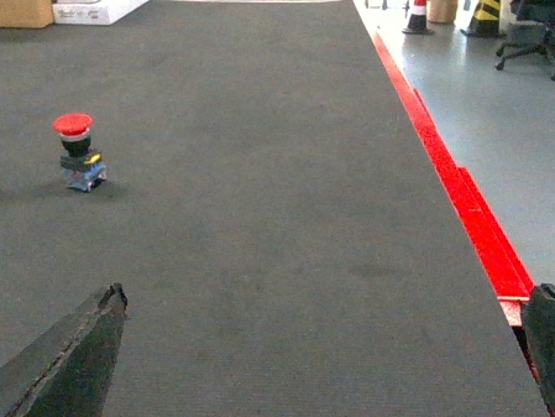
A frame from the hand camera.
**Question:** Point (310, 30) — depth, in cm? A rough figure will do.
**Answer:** About 114 centimeters

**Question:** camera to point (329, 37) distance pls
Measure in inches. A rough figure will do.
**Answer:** About 43 inches

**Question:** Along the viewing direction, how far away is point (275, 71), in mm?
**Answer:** About 901 millimeters

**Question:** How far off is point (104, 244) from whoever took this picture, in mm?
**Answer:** About 464 millimeters

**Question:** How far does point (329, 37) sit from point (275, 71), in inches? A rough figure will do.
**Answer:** About 10 inches

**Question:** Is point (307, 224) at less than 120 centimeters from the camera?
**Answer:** Yes

